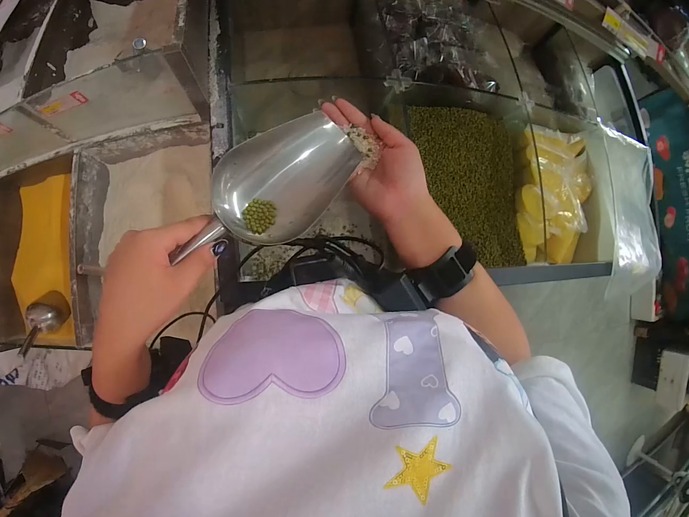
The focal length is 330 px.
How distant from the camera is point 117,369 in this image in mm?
195

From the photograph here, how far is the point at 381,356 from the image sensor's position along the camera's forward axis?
176 mm

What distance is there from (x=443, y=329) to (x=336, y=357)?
68mm

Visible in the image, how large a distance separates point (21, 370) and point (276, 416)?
1530 millimetres

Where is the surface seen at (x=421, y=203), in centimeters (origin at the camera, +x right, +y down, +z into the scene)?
(7.3, -5.1, 29.7)

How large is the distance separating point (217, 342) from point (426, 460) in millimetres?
136

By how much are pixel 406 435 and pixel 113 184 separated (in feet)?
2.350

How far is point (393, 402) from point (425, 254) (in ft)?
0.543

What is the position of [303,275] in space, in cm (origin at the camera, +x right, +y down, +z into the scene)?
(-4.2, 1.8, 33.2)

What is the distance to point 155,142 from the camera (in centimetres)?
53.0

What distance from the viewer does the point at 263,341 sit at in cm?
17.5

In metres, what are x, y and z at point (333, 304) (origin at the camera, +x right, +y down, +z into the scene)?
(-0.008, 0.034, 0.241)

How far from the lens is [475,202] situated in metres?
0.626

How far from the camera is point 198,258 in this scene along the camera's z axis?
0.232 m

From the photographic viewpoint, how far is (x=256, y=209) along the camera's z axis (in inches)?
11.66

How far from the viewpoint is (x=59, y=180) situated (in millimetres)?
534

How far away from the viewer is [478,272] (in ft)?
0.989

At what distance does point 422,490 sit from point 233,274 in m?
0.394
